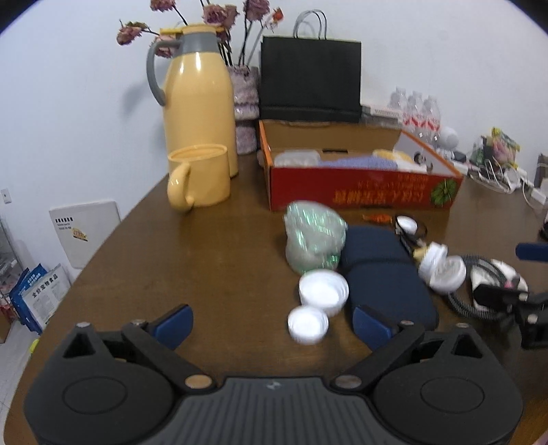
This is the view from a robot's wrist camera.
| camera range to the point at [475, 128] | 0.65m |
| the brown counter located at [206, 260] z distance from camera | 0.26m |
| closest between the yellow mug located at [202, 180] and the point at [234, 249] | the point at [234, 249] |
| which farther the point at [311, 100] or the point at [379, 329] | the point at [311, 100] |
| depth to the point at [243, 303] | 0.21m |
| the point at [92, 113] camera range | 0.62m |
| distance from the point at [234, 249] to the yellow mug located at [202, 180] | 0.13m |
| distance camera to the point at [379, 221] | 0.32m |
